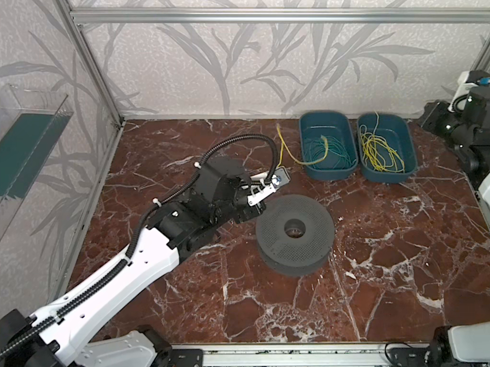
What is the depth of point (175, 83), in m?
1.17
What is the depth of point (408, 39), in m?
1.06
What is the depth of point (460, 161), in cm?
59.6
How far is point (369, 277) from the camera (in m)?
0.88
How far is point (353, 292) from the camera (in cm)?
86.3
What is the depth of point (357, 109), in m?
1.27
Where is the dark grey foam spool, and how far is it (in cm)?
(305, 255), 85.3 cm
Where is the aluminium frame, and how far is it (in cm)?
(79, 16), 96.0 cm
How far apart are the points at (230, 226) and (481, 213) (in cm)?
72.0
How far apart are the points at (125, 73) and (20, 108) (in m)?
0.38
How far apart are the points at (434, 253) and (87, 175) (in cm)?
103.8
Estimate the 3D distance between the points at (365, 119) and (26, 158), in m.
0.91
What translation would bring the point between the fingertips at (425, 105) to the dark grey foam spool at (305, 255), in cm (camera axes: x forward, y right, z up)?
4.9, -26.9, -35.8
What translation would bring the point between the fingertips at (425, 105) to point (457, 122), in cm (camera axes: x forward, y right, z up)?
-13.9, -0.1, -5.0
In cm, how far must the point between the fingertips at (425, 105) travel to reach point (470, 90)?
20.0
